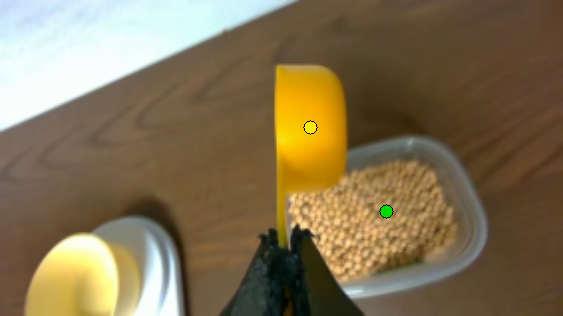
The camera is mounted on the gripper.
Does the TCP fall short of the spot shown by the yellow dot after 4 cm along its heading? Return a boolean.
false
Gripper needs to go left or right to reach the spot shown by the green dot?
right
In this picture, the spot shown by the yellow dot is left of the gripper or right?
right
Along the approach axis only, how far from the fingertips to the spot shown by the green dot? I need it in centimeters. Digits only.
15.0
